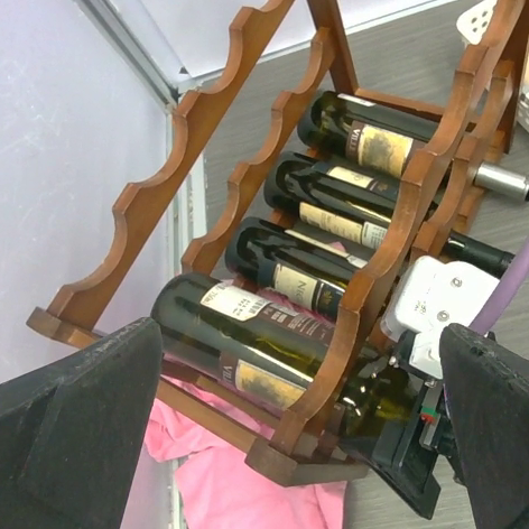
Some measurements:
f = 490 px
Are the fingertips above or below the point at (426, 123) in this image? Below
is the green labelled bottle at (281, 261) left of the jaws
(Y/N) Y
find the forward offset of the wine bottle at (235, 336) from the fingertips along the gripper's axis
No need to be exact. 0.11 meters
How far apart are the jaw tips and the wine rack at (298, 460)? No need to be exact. 0.17 meters
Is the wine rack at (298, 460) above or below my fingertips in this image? Below
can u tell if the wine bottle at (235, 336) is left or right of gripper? Left
